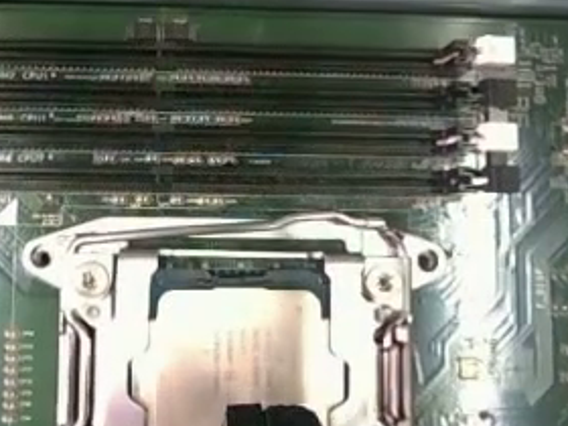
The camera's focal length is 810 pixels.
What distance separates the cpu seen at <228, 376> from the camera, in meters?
around 0.189 m
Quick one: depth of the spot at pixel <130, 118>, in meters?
around 0.193 m
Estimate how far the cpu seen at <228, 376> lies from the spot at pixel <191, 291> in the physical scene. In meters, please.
around 0.021 m
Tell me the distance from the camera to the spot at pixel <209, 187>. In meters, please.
around 0.196 m
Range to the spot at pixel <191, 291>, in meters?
around 0.188 m
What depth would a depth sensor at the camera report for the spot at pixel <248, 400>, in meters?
around 0.189 m
